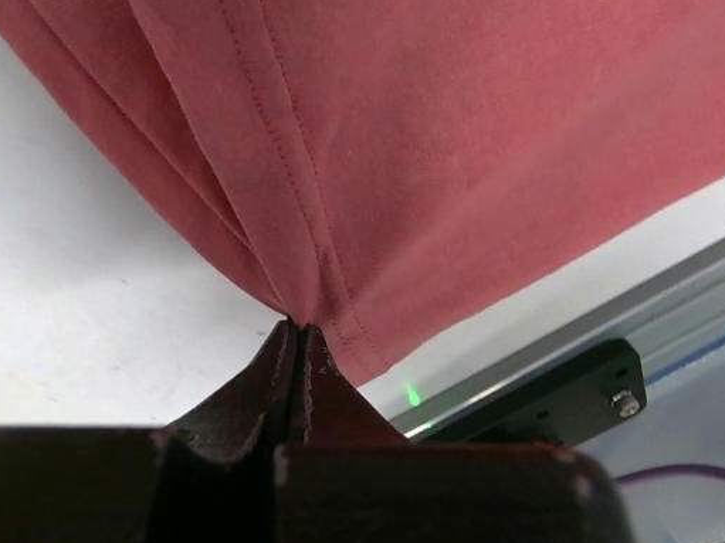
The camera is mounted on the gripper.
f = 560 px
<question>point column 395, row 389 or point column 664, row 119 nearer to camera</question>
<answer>Point column 664, row 119.</answer>
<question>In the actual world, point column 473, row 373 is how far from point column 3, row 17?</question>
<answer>8.1 in.</answer>
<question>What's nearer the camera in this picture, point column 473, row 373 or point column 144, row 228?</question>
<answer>Point column 144, row 228.</answer>
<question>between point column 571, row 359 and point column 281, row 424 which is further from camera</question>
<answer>Point column 571, row 359.</answer>
